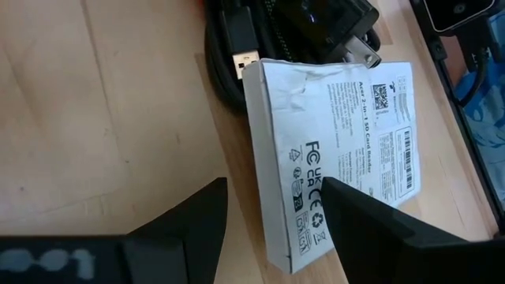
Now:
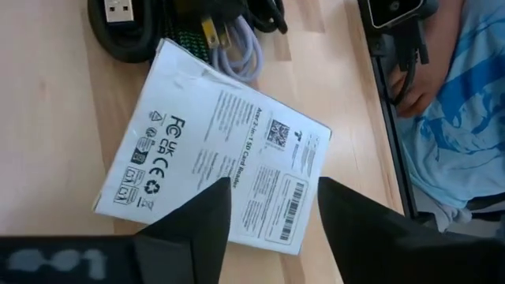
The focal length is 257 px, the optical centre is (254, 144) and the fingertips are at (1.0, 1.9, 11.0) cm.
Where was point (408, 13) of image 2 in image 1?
[476, 14]
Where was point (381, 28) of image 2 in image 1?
[444, 32]
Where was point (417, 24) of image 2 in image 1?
[486, 21]
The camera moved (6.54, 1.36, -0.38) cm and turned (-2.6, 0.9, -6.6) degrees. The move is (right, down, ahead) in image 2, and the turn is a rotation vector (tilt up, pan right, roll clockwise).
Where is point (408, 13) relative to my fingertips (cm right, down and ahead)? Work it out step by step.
Match in image 1: (476, 14)
Lens distortion: small
With the camera's turn undone = (476, 14) rotated by (2.6, -0.9, 6.6) degrees = (488, 28)
Disparity in x = 488 − 408 = 80 px
Pixels from centre = 488 − 254 = 234 px
Depth = (focal length × move right − pixels from centre × move ahead) / disparity = (257 × 6.54 − 234 × (-0.38)) / 80 = (1680.78 − (-88.92)) / 80 = 1769.7 / 80 = 22.1 cm
Right of the camera ≈ 13.5 cm
Down from the camera ≈ -11.5 cm
Offset = (right, down, depth) − fingertips = (13.5, -11.5, 22.1) − (1.0, 1.9, 11.0) = (12.5, -13.4, 11.1) cm
Between the fingers? no
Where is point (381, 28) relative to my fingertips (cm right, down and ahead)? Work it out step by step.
Match in image 1: (444, 32)
Lens distortion: small
With the camera's turn undone = (444, 32) rotated by (2.6, -0.9, 6.6) degrees = (454, 42)
Disparity in x = 454 − 381 = 73 px
Pixels from centre = 454 − 254 = 200 px
Depth = (focal length × move right − pixels from centre × move ahead) / disparity = (257 × 6.54 − 200 × (-0.38)) / 73 = (1680.78 − (-76)) / 73 = 1756.78 / 73 = 24.1 cm
Right of the camera ≈ 12.1 cm
Down from the camera ≈ -11.0 cm
Offset = (right, down, depth) − fingertips = (12.1, -11.0, 24.1) − (1.0, 1.9, 11.0) = (11.1, -12.9, 13.1) cm
Between the fingers? no
